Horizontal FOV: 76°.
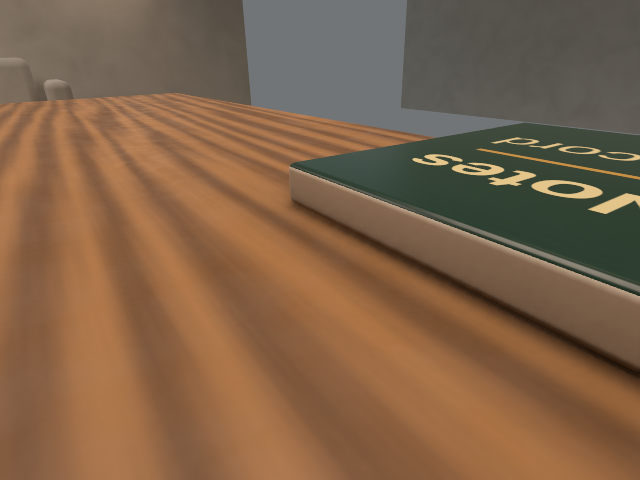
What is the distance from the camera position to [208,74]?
15.674ft

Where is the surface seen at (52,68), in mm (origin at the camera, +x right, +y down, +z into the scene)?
(-2596, -1664, 3945)

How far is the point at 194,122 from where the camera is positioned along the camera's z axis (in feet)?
2.69

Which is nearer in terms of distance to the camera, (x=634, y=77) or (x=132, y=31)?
(x=132, y=31)

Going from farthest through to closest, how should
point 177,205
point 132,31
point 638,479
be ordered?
point 132,31 > point 177,205 > point 638,479

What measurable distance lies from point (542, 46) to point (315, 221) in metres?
6.39

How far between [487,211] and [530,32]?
6.52m

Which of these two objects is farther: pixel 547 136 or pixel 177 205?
pixel 547 136

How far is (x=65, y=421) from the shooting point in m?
0.14

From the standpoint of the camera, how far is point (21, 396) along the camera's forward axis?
15.0 cm

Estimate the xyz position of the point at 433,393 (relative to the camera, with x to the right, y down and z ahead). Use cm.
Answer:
(4.1, 5.6, 14.7)

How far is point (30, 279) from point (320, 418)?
19.4 cm

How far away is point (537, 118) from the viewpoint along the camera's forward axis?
18.552 feet

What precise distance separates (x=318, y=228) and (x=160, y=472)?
0.19 m

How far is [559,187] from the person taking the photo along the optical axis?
25.4cm

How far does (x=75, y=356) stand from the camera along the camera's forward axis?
0.17m

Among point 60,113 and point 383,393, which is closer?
point 383,393

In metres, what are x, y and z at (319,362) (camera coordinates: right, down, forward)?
(0.000, 0.049, 0.164)

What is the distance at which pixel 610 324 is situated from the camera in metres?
0.15

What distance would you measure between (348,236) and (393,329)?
10.6 cm

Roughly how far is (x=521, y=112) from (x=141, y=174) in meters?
6.44

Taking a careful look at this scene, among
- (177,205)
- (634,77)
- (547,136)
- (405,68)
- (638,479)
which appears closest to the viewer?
(638,479)

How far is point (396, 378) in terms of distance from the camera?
15.5 centimetres
